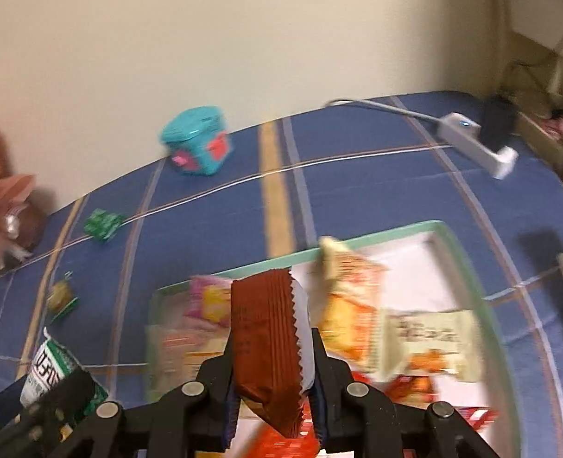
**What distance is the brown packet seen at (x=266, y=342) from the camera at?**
8.1 cm

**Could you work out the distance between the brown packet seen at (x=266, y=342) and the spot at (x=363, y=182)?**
29.0 cm

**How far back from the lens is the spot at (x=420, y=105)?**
43.1 cm

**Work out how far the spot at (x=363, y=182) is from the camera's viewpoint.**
33.6 cm

